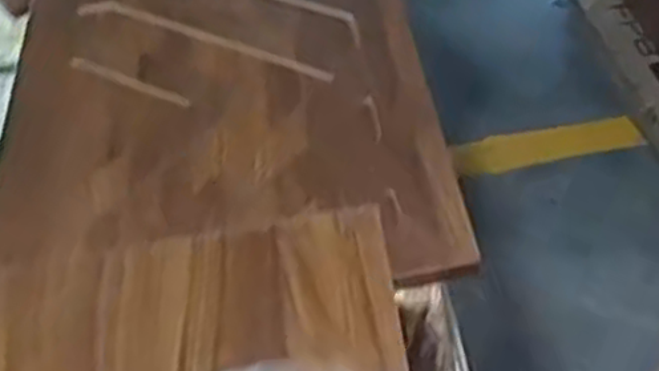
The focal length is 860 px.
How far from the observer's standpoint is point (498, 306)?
1.646m

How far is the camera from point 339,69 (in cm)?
71.3

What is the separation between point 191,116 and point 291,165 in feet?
0.346

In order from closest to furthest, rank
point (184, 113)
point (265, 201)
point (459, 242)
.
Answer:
point (459, 242) < point (265, 201) < point (184, 113)

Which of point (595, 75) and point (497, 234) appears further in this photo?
point (595, 75)

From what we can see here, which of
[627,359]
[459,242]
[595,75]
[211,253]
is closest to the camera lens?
[211,253]

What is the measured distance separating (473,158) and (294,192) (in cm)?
132.4

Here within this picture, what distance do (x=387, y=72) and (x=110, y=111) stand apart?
0.719 ft

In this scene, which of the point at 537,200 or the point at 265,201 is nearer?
the point at 265,201

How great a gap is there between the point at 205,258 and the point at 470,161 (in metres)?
1.508

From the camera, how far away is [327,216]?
45.3 centimetres

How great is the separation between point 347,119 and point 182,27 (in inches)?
8.15

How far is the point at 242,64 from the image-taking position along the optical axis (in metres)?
0.740

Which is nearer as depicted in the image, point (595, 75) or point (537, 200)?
point (537, 200)

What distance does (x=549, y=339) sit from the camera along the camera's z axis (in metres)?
1.614

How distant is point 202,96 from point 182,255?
0.292m

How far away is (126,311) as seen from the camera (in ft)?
1.385

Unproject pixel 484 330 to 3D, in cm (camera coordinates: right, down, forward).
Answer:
(29.6, 27.7, 161.3)

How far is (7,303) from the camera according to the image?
439 mm

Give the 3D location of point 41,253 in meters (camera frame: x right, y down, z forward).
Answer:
(-0.197, 0.048, 0.618)

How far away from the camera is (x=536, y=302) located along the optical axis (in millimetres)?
1656

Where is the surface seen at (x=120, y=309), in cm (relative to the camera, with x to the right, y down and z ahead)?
(-10.0, 6.0, 42.4)

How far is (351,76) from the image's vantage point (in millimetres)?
704
